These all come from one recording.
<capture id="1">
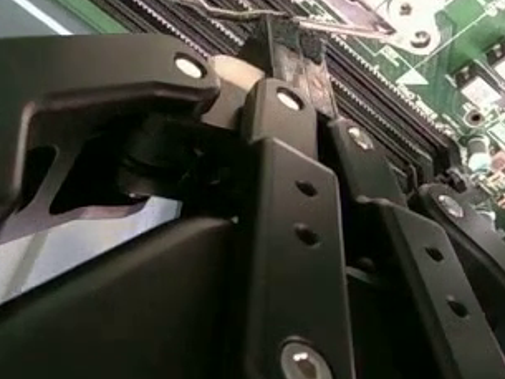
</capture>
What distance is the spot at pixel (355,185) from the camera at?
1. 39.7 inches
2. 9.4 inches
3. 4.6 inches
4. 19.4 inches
3
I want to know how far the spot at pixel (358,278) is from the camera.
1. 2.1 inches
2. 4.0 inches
2
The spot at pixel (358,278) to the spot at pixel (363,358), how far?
0.7 inches
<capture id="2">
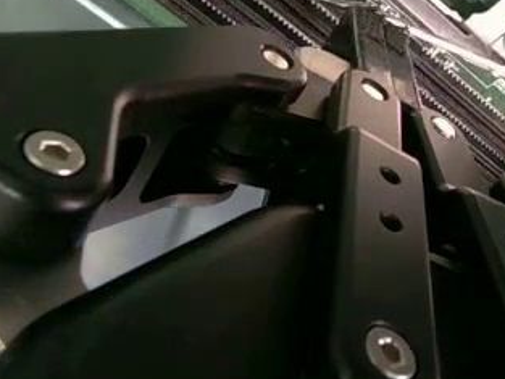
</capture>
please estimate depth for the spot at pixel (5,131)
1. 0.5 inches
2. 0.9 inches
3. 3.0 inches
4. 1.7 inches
3
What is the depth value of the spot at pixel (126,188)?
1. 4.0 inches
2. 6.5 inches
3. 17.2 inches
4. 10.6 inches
1
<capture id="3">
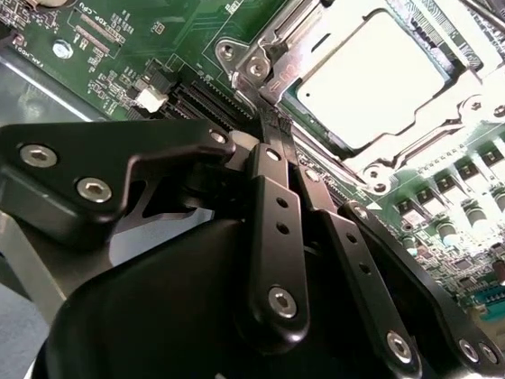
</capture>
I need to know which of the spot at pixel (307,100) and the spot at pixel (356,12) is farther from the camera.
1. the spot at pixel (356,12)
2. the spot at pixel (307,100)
2
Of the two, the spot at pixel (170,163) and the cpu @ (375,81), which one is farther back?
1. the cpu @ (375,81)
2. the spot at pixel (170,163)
1
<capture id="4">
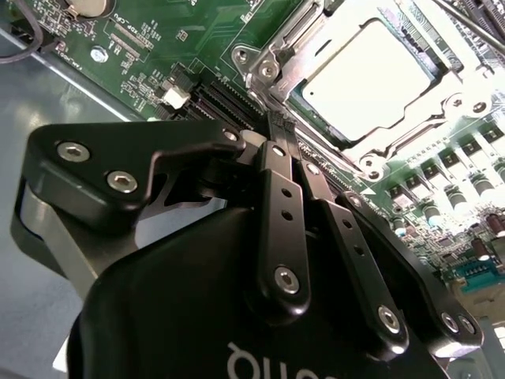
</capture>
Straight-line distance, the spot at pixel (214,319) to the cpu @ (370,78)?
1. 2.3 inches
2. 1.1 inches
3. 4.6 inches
3
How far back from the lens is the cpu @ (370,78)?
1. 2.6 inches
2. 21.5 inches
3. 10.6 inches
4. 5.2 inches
4
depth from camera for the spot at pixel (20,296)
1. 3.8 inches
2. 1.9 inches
1
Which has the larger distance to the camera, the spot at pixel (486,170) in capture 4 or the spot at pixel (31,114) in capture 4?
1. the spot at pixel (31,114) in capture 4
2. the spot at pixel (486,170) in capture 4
2
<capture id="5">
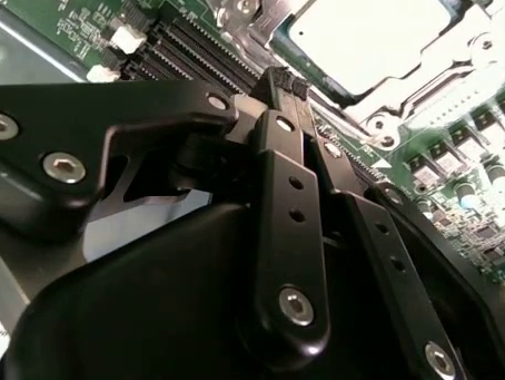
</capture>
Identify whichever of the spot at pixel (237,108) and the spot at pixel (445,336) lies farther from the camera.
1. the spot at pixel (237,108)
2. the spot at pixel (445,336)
1
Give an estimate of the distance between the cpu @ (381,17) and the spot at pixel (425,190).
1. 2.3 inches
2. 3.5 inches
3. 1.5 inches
2
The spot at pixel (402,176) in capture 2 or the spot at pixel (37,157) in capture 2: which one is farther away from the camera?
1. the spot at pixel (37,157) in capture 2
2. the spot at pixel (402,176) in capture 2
2
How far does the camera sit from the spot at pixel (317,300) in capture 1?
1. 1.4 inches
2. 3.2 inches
2
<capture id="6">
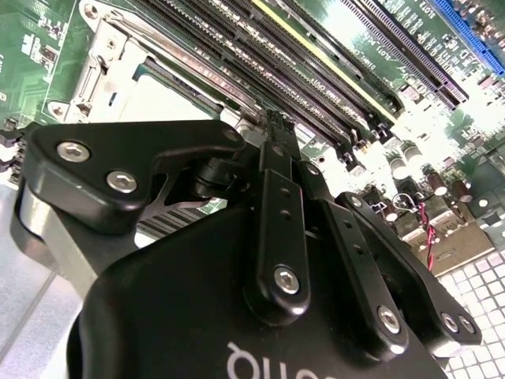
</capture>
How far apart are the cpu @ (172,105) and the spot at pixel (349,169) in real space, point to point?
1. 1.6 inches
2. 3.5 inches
2
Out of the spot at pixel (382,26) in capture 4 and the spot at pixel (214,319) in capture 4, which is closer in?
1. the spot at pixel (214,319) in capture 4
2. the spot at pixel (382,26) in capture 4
1
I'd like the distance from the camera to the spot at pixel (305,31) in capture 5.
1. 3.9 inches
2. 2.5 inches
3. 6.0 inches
3
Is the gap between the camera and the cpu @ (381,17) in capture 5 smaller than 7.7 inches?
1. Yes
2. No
1
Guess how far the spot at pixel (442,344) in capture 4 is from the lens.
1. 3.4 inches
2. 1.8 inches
1
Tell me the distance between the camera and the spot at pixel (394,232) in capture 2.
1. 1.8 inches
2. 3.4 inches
2
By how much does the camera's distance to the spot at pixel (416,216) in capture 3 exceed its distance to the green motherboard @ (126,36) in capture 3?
1.3 inches
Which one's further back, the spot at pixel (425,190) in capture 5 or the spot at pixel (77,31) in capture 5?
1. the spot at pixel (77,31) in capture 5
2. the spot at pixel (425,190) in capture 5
2
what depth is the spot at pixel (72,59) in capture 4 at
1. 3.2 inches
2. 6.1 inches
2
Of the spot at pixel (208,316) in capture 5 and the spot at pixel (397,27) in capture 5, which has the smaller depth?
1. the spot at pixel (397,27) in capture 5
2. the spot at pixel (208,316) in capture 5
2
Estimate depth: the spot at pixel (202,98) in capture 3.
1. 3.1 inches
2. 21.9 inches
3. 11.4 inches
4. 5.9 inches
4
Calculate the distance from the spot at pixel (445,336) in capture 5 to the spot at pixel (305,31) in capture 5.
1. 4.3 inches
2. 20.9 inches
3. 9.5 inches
1
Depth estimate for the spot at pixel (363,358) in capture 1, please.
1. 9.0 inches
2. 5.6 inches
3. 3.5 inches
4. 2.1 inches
3
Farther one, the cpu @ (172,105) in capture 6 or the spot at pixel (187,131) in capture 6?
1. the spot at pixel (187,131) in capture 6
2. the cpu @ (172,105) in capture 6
2
